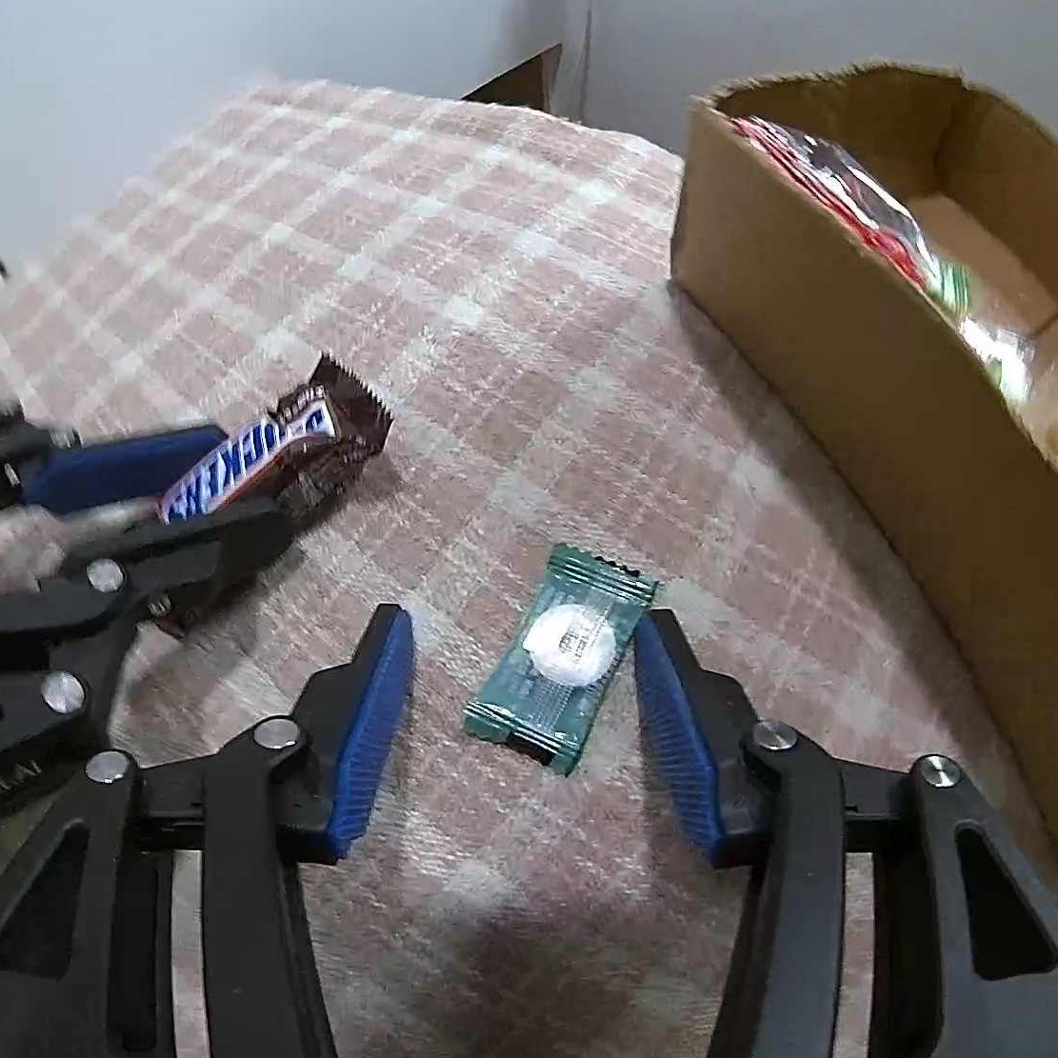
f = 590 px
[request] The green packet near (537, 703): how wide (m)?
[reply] around 0.022 meters
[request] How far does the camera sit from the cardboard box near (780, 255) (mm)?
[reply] around 116 millimeters
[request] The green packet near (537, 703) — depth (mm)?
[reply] around 115 millimeters
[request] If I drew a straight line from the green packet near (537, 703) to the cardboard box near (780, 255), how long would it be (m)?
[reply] around 0.111 meters
